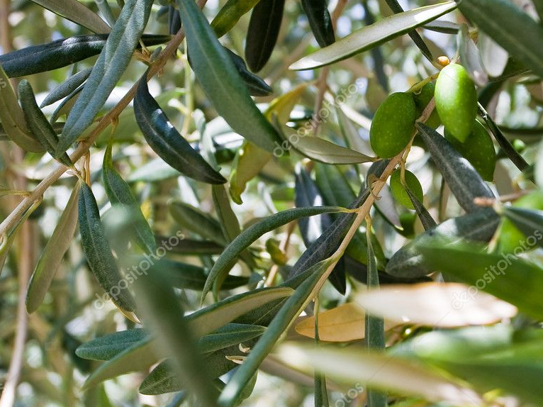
- 20 centimeters: is the dark green leaf at 41,59 farther than that from the camera?
= Yes
- Checking: how far is the green olive at 456,101 from my camera right now, in centimetres? Round it. Just the number.
= 30
- Quick one: the point at 527,32 nearer the lens than the cluster of green olives at 444,114?
= Yes
- Report the depth value at the point at 217,315. [centimetres] Round it. Just the number.
= 30
- Where along the depth axis is the point at 17,119, counting from the camera, in centimetres? Round it. Just the number.
= 32
- Distance from the point at 217,315 to the green olive at 456,101, in centimetres? Round it. Just the number.
= 8
- Where along the depth axis is the point at 517,292, counting from the camera, in centimetres? Round it. Just the number.
= 23
- Give an estimate of the distance between the cluster of green olives at 444,114 and the dark green leaf at 41,59. [centimetres] Round it. Just the number.
= 13
